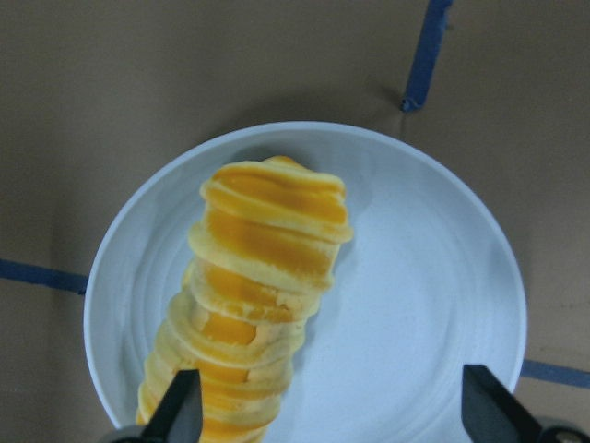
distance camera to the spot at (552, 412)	23.1 centimeters
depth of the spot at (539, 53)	18.7 centimeters
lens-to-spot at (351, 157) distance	18.3 centimeters
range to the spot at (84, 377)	23.3 centimeters
